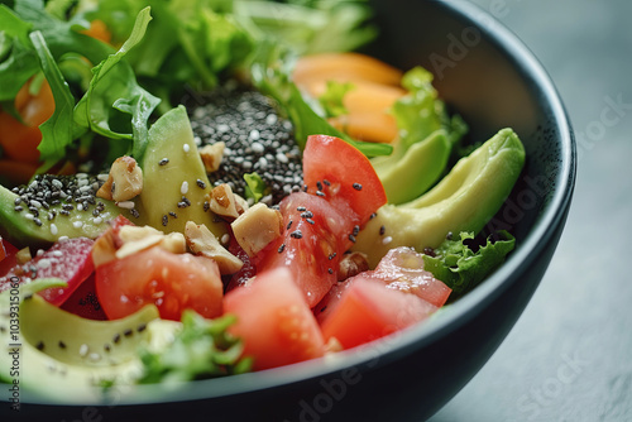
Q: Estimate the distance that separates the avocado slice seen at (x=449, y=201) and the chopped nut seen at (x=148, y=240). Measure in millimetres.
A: 104 millimetres
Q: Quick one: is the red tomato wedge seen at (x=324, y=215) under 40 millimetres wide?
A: Yes
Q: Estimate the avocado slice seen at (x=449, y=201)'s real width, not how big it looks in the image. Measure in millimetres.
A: 21 millimetres
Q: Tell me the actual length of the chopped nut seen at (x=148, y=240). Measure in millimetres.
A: 19 millimetres
